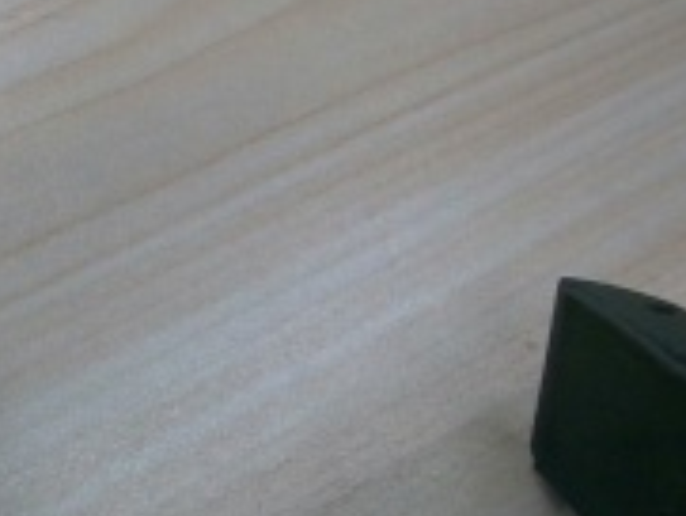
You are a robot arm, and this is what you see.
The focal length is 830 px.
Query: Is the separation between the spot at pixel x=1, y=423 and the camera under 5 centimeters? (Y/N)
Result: N
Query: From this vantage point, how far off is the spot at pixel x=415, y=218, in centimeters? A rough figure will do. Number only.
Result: 13
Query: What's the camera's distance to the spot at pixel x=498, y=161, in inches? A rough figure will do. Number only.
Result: 5
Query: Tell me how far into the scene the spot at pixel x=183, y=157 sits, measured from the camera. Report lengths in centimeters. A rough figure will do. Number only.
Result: 12
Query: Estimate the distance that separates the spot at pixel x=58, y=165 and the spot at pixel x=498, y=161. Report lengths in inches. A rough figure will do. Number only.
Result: 3
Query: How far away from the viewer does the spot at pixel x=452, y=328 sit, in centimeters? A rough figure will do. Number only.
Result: 12
